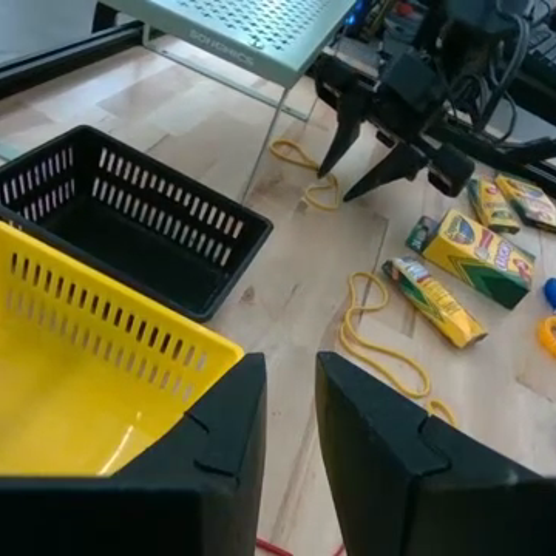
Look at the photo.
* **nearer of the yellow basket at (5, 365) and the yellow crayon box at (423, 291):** The yellow basket
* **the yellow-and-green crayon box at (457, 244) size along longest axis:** 122 mm
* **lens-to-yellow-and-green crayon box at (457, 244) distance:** 463 mm
